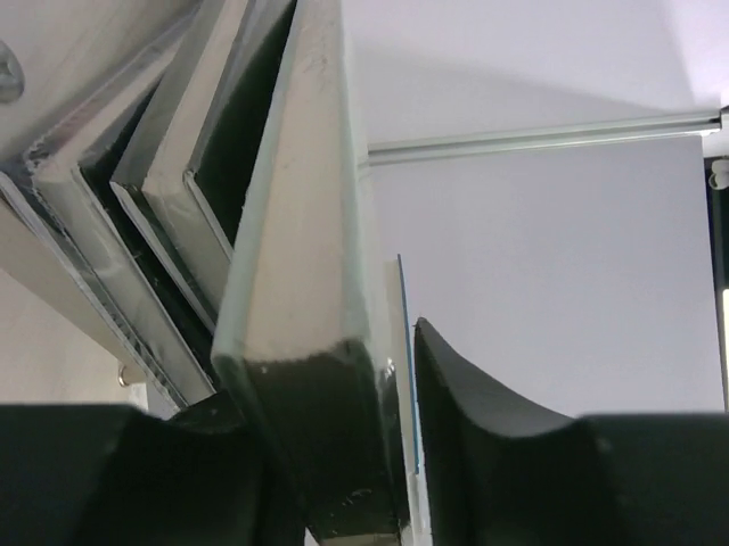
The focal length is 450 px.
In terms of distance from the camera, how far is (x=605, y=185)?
0.72 metres

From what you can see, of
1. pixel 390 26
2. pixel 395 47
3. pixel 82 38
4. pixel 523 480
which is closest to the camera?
pixel 523 480

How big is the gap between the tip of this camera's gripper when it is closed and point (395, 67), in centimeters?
37.3

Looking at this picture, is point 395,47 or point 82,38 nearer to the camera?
point 82,38

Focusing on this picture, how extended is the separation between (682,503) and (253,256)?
0.06 meters

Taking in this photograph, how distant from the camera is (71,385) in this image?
46.8 centimetres

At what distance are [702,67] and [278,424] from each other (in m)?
0.66

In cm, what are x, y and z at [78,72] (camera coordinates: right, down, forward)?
(-6.7, -4.6, 10.1)

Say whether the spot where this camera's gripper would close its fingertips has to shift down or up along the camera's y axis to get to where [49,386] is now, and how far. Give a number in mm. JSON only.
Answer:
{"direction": "down", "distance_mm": 93}

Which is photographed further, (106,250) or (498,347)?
(498,347)

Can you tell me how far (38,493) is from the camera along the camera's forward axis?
1.21 inches

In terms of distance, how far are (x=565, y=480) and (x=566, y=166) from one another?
0.77 meters

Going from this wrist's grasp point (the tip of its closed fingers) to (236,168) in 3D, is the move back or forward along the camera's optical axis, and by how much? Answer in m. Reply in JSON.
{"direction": "back", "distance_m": 0.051}

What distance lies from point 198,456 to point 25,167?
0.07 m

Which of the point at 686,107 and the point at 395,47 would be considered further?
the point at 686,107

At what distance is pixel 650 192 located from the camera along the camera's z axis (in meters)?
0.72

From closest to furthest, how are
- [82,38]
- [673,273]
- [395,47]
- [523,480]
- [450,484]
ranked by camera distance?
[523,480], [450,484], [82,38], [395,47], [673,273]

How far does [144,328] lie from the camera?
106 millimetres

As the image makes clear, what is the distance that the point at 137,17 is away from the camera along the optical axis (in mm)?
128

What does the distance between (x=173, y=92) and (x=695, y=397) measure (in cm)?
88.3

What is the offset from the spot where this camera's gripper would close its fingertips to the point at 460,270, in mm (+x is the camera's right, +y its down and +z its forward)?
(148, -25, 582)

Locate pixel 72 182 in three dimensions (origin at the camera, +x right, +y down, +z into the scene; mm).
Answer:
(-54, -17, 80)

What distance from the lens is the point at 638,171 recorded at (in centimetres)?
71.8

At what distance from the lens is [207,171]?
0.279ft

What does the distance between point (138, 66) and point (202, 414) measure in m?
0.09

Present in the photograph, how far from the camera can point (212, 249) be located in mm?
91

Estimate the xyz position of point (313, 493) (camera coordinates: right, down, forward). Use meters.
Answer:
(-0.010, 0.038, 0.077)
